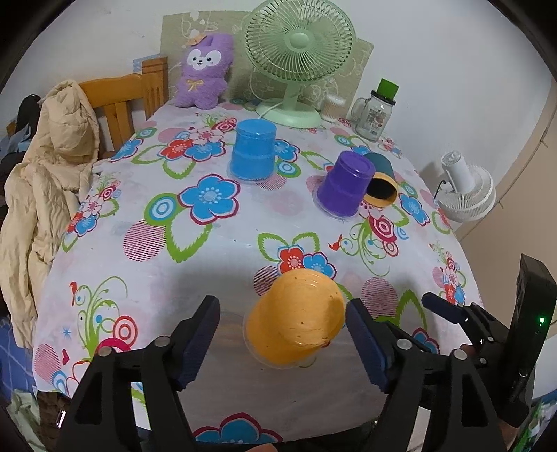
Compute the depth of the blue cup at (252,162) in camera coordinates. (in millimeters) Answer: Around 277 mm
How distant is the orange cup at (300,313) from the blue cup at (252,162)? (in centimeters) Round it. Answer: Around 22 cm
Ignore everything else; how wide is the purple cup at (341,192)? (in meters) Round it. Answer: Around 0.06 m
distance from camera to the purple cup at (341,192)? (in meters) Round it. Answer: Around 0.27 m
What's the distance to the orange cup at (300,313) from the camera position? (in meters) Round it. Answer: Around 0.13 m
